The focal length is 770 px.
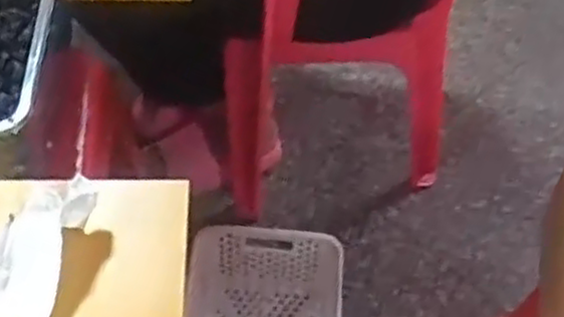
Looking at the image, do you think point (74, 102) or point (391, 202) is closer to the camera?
point (74, 102)

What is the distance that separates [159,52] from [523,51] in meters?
0.803

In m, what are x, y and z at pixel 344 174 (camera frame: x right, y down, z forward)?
(0.104, 0.026, 1.267)

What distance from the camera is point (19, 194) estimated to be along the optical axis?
561 mm

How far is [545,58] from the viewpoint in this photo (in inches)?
59.55

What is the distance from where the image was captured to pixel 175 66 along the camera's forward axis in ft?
3.580

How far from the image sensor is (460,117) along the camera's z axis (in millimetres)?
1361

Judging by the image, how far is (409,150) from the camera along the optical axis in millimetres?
1284

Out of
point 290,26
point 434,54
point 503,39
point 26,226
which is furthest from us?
point 503,39

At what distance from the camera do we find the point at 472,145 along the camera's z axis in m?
1.315

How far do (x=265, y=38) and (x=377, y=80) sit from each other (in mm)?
426

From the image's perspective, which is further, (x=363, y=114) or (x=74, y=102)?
(x=363, y=114)

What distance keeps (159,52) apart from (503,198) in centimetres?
60.9

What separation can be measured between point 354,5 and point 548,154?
0.545 m

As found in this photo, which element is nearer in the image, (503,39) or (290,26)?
(290,26)

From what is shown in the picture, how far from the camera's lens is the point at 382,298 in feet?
3.744

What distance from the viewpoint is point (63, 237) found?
20.80 inches

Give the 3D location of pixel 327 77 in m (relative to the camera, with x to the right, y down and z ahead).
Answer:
(0.082, -0.143, 1.379)

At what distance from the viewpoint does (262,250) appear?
1099 millimetres

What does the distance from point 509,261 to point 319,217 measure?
30.7cm

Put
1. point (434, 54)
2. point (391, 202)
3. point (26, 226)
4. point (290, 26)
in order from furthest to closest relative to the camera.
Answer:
point (391, 202) > point (434, 54) > point (290, 26) > point (26, 226)

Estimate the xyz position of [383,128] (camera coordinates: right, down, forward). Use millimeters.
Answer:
(178, -51, 1345)

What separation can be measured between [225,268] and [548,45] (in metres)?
0.843
